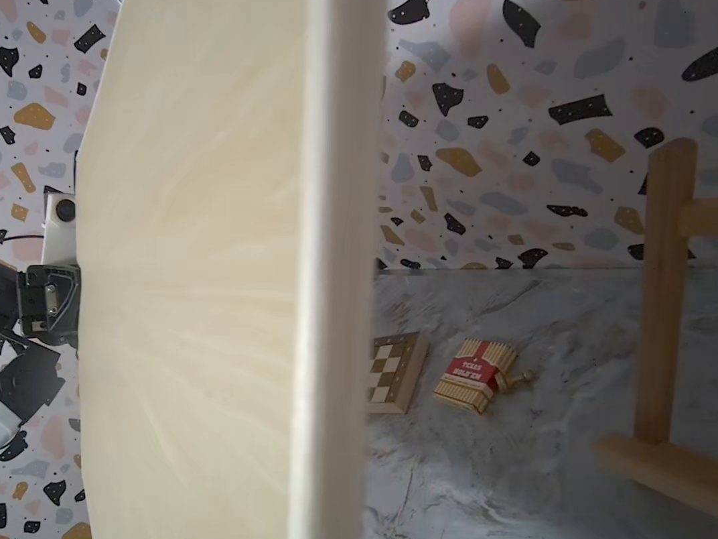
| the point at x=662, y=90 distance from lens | 50 centimetres |
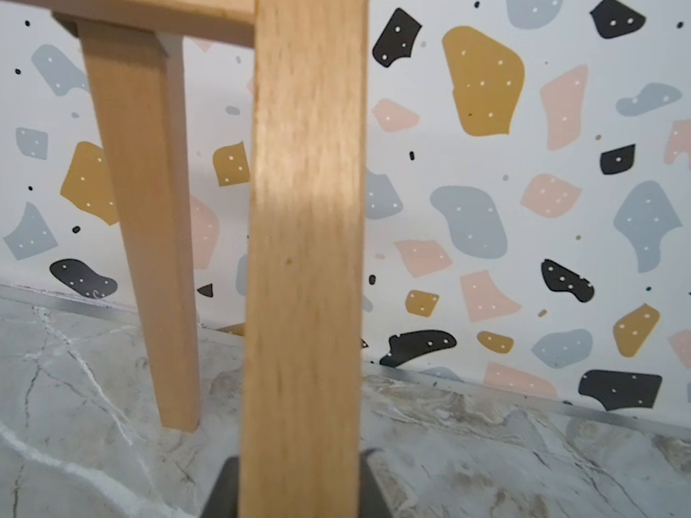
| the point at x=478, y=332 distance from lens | 35 centimetres |
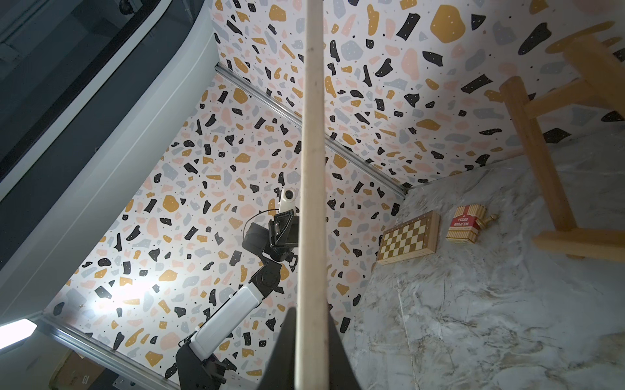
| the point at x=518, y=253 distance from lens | 41 centimetres |
